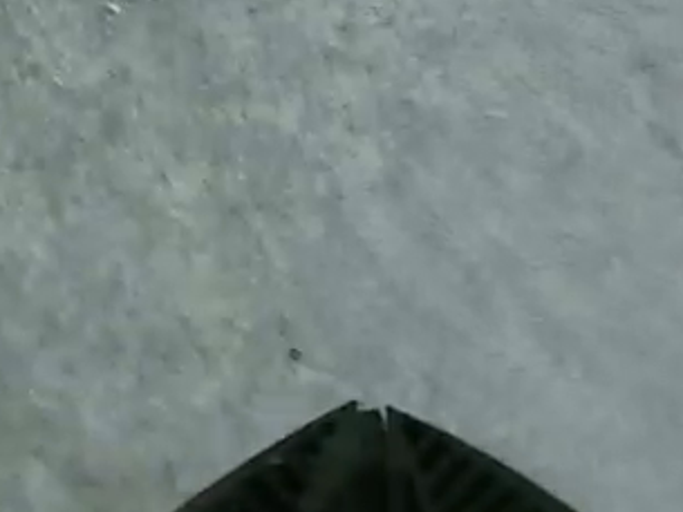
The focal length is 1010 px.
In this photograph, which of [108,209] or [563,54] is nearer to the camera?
[108,209]

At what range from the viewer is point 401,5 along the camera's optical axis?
301 millimetres

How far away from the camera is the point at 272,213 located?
0.273 m

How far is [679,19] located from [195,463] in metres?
0.233

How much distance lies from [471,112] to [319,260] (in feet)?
0.237

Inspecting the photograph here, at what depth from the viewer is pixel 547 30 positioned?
0.329m

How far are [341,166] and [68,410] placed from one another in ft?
0.314

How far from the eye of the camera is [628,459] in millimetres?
323

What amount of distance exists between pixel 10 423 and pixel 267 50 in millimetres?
113

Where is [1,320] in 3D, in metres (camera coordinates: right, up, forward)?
(-0.074, -0.014, 0.236)

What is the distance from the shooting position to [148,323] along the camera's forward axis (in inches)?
9.98

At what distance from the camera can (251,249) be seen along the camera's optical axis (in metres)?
0.269

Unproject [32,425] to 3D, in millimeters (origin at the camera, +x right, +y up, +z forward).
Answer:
(-68, -37, 238)

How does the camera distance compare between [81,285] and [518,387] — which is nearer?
[81,285]

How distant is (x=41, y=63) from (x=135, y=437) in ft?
0.295

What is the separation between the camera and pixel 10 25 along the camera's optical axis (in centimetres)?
24.2

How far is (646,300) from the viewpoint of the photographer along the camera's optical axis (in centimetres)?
33.5

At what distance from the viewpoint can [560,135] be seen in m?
0.327

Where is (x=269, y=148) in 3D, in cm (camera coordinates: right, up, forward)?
(-1.9, 2.9, 27.4)

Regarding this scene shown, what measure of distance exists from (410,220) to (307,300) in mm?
41
